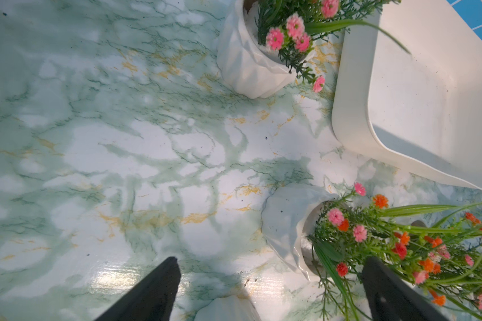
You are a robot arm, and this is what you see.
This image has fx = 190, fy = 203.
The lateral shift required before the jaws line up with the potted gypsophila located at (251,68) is 15 mm to the left.
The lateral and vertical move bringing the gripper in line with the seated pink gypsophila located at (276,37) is 5 mm to the right and 98 mm up.
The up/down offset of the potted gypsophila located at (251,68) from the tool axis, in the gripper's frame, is 79 mm up.
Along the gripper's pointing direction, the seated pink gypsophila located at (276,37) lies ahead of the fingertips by 64 mm.
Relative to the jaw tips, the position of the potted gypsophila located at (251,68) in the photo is higher.
